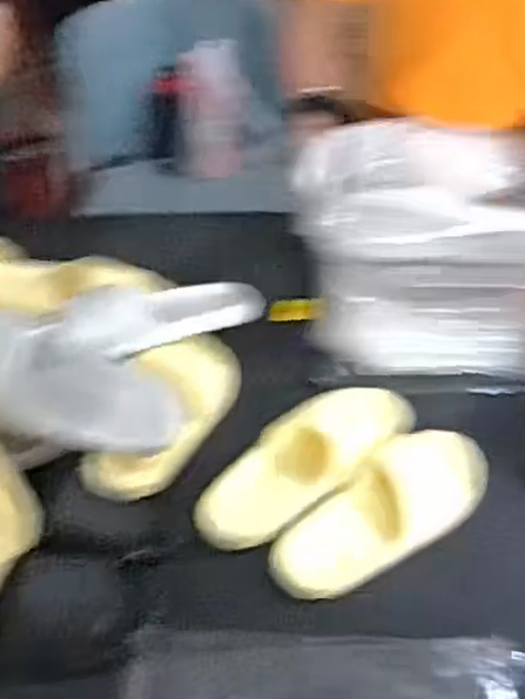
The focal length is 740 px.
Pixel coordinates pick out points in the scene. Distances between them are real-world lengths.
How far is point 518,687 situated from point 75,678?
0.432 meters

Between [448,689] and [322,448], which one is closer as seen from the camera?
[448,689]

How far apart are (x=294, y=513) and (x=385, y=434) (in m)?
0.136

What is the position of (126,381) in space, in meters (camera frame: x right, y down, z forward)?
(-0.147, 0.039, 0.834)

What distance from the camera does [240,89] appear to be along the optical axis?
5.499 feet

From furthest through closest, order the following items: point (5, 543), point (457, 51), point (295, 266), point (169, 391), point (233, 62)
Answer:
point (233, 62)
point (295, 266)
point (457, 51)
point (169, 391)
point (5, 543)

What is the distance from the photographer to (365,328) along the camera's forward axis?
937 millimetres

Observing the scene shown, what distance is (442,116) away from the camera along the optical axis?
101.2 cm

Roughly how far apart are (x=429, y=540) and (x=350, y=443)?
0.448 feet

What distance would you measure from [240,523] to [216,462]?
3.71 inches

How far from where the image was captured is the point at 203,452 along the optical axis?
85.3 cm

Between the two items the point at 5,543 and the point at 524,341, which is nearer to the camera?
the point at 5,543

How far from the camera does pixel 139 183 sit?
68.56 inches

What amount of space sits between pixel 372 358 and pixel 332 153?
260 mm

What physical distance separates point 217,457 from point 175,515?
8.5 cm

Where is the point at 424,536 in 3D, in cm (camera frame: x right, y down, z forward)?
(17.4, 20.2, 76.5)

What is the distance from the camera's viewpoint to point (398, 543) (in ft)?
2.508

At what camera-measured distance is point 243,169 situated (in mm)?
1707

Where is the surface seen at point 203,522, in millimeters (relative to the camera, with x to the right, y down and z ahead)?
(-62, 187, 787)

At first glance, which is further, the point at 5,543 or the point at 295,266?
the point at 295,266

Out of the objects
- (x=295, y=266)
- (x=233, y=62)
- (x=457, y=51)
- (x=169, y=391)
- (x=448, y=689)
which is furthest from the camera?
(x=233, y=62)

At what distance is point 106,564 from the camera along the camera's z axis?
2.525 feet

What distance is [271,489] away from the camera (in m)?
0.797
